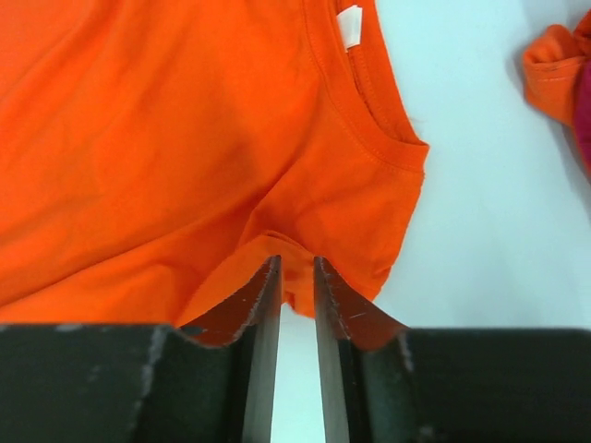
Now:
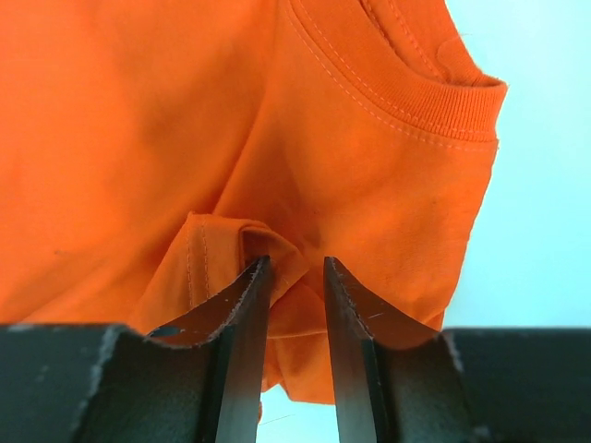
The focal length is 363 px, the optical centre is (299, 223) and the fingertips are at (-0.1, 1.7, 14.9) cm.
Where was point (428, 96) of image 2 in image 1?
[390, 146]
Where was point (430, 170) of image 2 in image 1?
[388, 185]
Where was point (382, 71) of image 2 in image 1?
[372, 132]
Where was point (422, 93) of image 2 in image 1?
[387, 145]
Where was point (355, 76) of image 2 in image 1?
[356, 131]
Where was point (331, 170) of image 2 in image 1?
[335, 179]
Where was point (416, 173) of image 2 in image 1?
[380, 185]
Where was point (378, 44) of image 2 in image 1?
[368, 118]
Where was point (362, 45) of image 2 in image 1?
[363, 119]
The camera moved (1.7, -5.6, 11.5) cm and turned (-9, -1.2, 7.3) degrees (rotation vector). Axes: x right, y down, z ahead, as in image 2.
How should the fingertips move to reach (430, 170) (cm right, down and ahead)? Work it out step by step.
In image 1: (388, 185)
Lens distortion: small
With the camera's turn undone = (388, 185) rotated by (9, 1.2, -7.3) degrees = (390, 114)
Shift in y = 114 - 170 = -56 px
Pixels from centre = 114 - 223 = -109 px
Depth = (focal length · move down - pixels from centre · move ahead) / shift = (363 · (-5.6) - (-109) · 11.5) / (-56) = (-2032.8 - (-1253.5)) / (-56) = -779.3 / (-56) = 13.9 cm
Right of the camera = (x - centre x) · depth / focal length = (430 - 299) · 13.9 / 363 = 5.0 cm
Down from the camera = (y - centre y) · depth / focal length = (170 - 223) · 13.9 / 363 = -2.0 cm
From the fingertips = (right, down, depth) - fingertips = (5.0, -2.0, 13.9) - (-0.1, 1.7, 14.9) = (5.1, -3.7, -1.0) cm
Would closing now pinch that exact spot? no
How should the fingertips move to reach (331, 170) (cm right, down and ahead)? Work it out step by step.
In image 1: (335, 179)
Lens distortion: small
With the camera's turn undone = (335, 179) rotated by (9, 1.2, -7.3) degrees = (334, 115)
Shift in y = 115 - 170 = -55 px
Pixels from centre = 115 - 223 = -108 px
Depth = (focal length · move down - pixels from centre · move ahead) / shift = (363 · (-5.6) - (-108) · 11.5) / (-55) = (-2032.8 - (-1242)) / (-55) = -790.8 / (-55) = 14.4 cm
Right of the camera = (x - centre x) · depth / focal length = (331 - 299) · 14.4 / 363 = 1.3 cm
Down from the camera = (y - centre y) · depth / focal length = (170 - 223) · 14.4 / 363 = -2.1 cm
From the fingertips = (right, down, depth) - fingertips = (1.3, -2.1, 14.4) - (-0.1, 1.7, 14.9) = (1.4, -3.8, -0.5) cm
Would closing now pinch that exact spot? no
